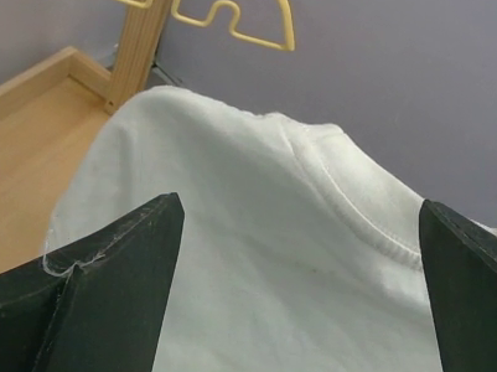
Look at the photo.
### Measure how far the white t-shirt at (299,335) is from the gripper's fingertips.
Roughly 11.2 cm

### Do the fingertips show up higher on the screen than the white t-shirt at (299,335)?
Yes

